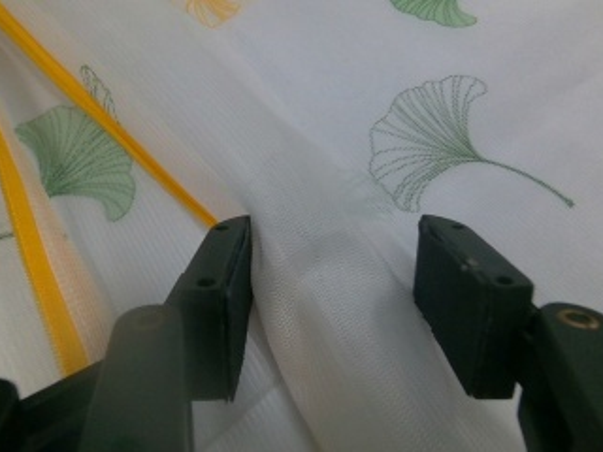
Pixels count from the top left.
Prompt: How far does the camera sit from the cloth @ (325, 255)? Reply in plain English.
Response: About 0.093 metres from the camera.

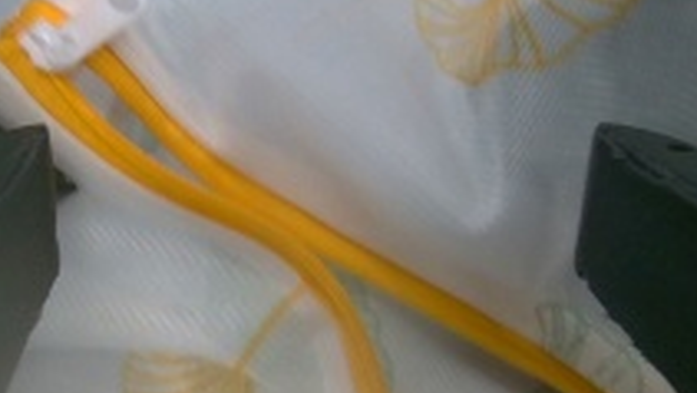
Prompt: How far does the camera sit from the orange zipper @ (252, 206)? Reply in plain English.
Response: About 0.139 metres from the camera.

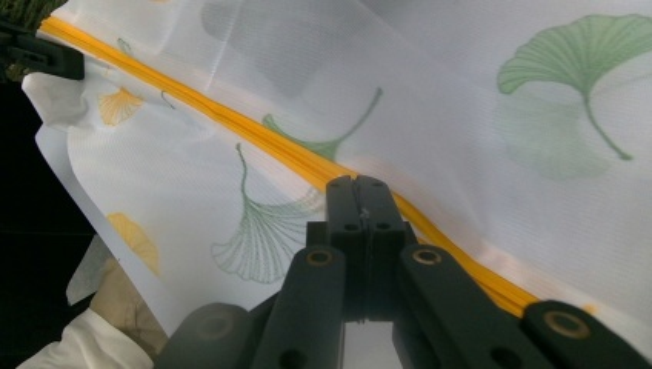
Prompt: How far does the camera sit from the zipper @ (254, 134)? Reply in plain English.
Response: About 0.167 metres from the camera.

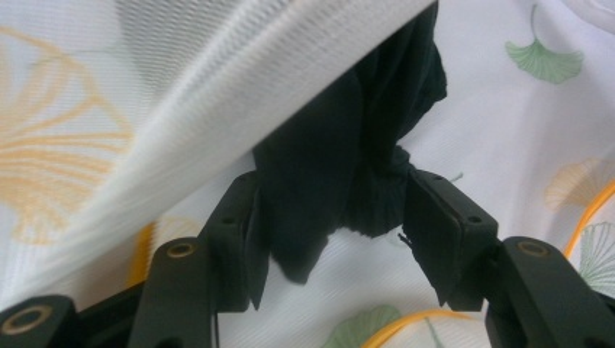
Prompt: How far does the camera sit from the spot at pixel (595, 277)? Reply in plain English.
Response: About 0.171 metres from the camera.

